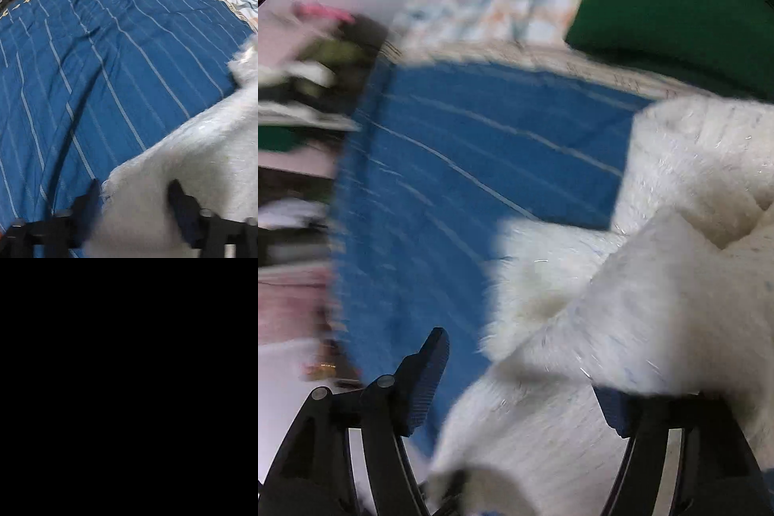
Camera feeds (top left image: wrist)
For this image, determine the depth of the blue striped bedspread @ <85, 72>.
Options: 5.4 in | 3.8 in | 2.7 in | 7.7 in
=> 7.7 in
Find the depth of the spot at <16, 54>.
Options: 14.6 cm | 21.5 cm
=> 21.5 cm
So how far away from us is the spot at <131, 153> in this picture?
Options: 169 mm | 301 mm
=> 169 mm
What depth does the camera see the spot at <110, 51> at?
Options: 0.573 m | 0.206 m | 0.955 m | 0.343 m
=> 0.206 m
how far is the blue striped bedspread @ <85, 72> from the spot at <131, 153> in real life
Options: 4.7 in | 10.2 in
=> 4.7 in
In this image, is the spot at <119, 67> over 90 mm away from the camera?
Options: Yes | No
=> Yes
